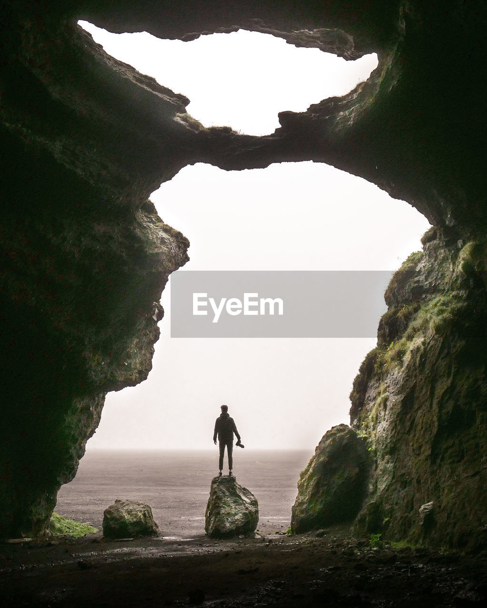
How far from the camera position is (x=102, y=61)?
11977mm

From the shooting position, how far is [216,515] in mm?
13695

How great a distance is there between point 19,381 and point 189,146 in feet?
29.2

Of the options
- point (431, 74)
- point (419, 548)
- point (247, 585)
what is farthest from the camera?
point (431, 74)

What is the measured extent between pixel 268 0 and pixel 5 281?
10.1 metres

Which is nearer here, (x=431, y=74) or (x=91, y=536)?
(x=431, y=74)

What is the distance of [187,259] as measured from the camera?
18438mm

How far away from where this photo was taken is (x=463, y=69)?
1027 centimetres

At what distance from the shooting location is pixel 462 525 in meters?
8.65

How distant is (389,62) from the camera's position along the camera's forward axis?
36.7 feet

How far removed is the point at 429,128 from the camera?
11.8 meters

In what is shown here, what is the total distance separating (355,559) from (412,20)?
11328 mm

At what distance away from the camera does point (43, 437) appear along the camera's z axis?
14.1 m

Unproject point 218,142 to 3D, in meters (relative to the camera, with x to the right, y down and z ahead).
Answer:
(-0.83, -5.26, 14.43)

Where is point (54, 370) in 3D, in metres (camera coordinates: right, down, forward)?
(-5.81, 2.05, 13.66)

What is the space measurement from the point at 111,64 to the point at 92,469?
204 feet

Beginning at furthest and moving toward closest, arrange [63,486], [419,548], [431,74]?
[63,486]
[431,74]
[419,548]

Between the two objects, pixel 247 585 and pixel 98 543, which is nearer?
pixel 247 585

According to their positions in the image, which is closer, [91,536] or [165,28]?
[165,28]

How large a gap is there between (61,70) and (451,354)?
1216 cm

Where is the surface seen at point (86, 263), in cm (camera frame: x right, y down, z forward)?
(-483, -124, 1367)

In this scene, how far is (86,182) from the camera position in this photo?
1262 cm

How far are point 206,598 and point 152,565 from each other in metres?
2.78
